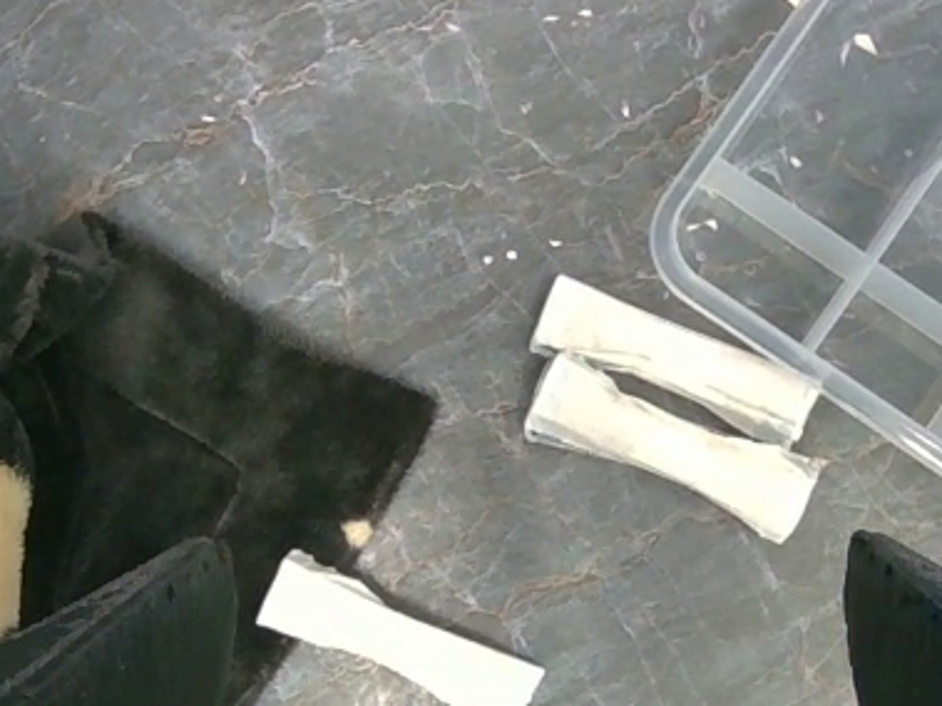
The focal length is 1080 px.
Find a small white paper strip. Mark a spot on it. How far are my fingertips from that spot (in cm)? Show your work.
Where the fingertips would meet: pixel (534, 563), depth: about 14.9 cm
Small white paper strip: pixel (324, 610), depth: about 31.0 cm
Forward = object depth - fingertip depth = 31.0 - 14.9 = 16.1 cm
Right of the fingertips: about -6.3 cm
Down from the fingertips: about 3.4 cm
Distance = sqrt(forward^2 + right^2 + down^2) = sqrt(16.1^2 + (-6.3)^2 + 3.4^2) = 17.6 cm
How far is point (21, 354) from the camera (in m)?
0.290
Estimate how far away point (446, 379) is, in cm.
32.4
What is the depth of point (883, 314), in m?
0.319
